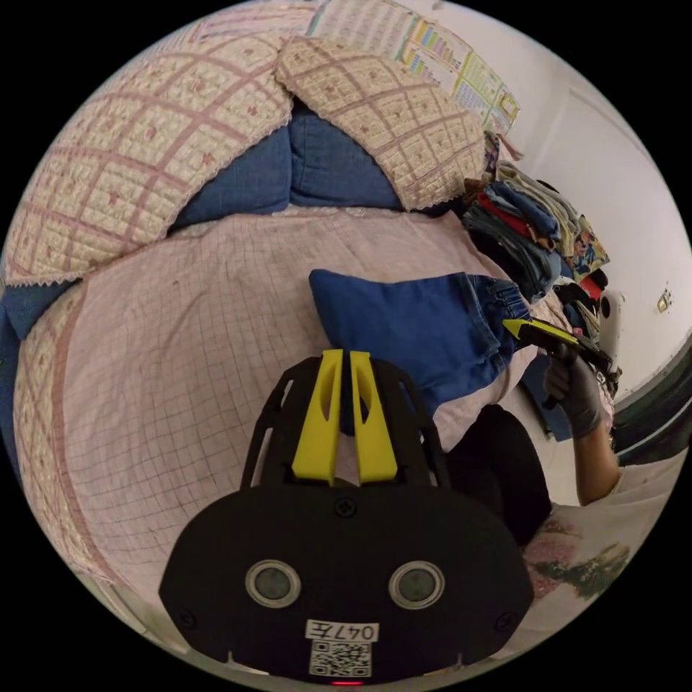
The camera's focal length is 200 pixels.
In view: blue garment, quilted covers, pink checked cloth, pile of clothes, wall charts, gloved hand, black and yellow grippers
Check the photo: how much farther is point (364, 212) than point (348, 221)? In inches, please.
4.4 inches.
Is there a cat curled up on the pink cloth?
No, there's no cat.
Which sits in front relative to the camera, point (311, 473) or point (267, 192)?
Point (311, 473).
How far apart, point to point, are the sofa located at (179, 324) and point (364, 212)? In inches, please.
25.3 inches.
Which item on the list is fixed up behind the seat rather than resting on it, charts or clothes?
Charts
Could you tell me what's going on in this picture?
Someone wearing a glove is using black and yellow grippers around a blue garment laid on a pink checked cover, with quilted covers behind it and a pile of clothes to the side.
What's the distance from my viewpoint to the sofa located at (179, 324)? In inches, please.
9.7 inches.
